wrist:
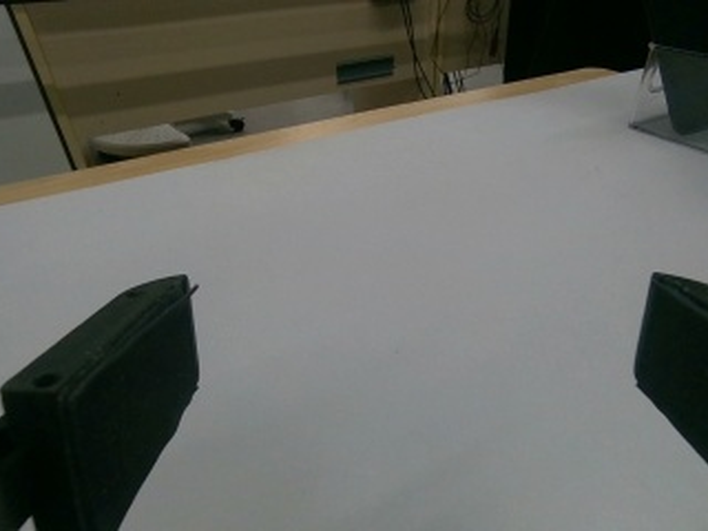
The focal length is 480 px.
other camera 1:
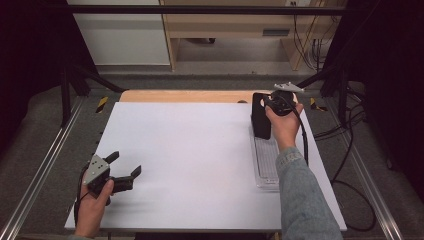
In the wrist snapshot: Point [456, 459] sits 174 mm from the camera.
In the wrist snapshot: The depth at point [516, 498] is 161 mm.
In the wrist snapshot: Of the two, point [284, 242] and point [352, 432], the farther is point [284, 242].
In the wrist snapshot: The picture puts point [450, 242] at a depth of 292 mm.
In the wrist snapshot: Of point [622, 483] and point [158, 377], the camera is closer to point [158, 377].
